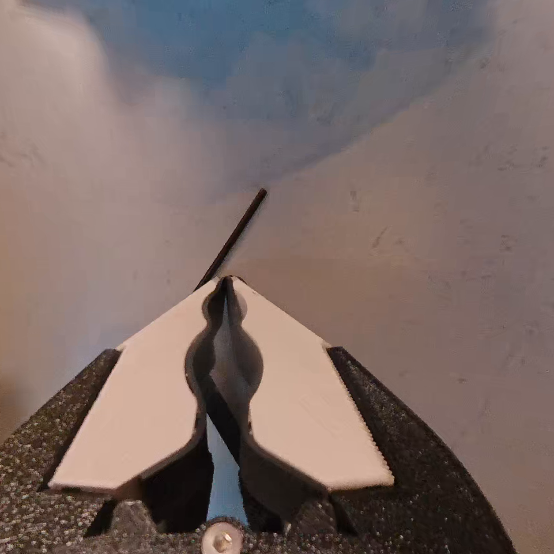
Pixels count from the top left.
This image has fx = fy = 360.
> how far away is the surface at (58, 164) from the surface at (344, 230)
Roughly 0.127 m.
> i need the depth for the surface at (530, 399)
Roughly 0.158 m.
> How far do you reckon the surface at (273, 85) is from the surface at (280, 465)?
Roughly 0.146 m.
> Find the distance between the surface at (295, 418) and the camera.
Roughly 0.075 m.
